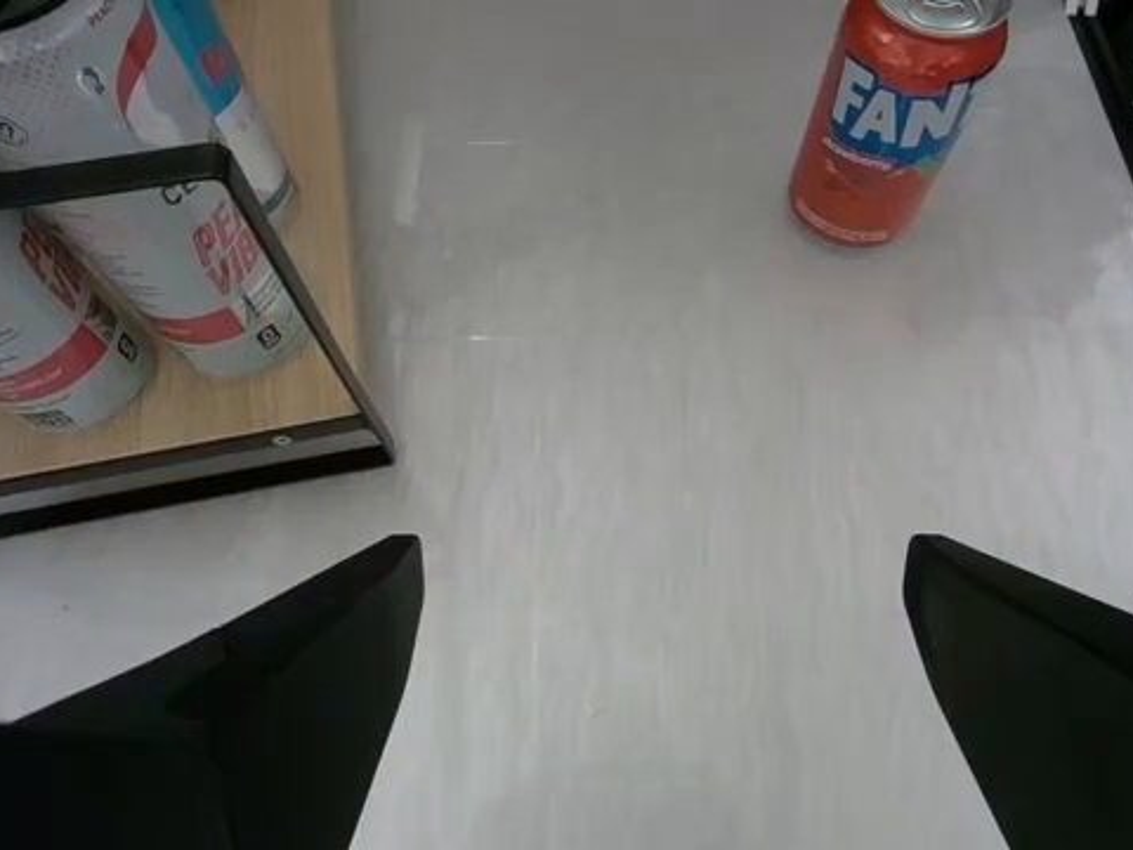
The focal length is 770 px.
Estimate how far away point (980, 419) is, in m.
0.347
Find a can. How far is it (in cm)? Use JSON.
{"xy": [919, 48], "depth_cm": 28.8}
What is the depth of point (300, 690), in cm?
7.2
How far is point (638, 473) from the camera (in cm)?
33.6
